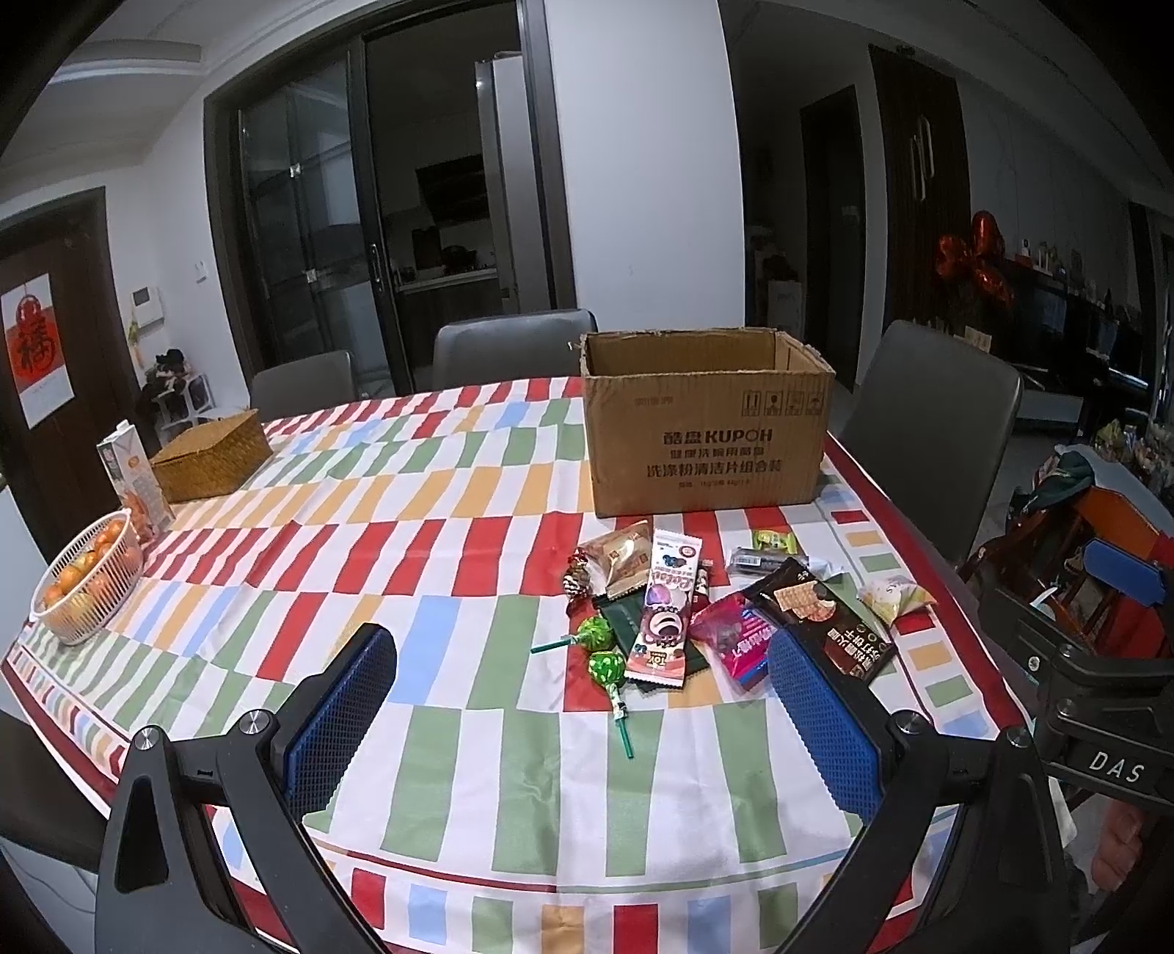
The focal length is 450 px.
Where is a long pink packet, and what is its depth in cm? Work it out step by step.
Pixel: (666, 610)
Edges: (642, 604), (690, 614)
Apparent size = sqrt((690 - 642)^2 + (614 - 604)^2) = 49 px
Real size ≈ 3.5 cm
Depth = focal length * real size / apparent size = 450 * 3.5 / 49 = 32.1 cm
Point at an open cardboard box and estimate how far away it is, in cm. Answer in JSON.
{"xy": [709, 423], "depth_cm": 38.2}
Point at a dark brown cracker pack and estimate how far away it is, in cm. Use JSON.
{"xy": [826, 621], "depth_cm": 28.8}
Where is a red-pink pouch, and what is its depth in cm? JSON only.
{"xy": [738, 643], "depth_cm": 27.4}
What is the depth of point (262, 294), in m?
1.51
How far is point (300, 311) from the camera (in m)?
1.57
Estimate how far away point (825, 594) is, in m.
0.31
